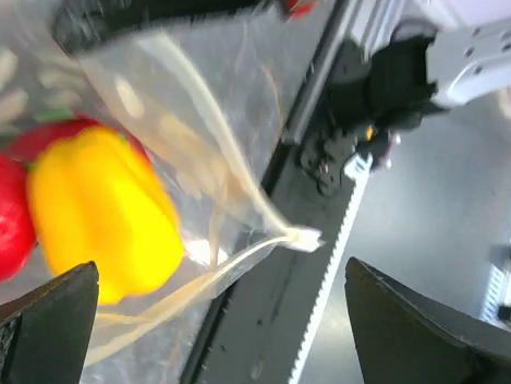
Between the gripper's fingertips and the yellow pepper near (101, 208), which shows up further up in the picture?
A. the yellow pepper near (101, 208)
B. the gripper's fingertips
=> A.
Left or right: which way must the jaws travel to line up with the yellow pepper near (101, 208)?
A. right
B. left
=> B.
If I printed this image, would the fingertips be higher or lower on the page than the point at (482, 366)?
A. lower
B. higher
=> B.
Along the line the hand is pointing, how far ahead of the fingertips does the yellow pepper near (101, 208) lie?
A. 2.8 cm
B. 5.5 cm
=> B.
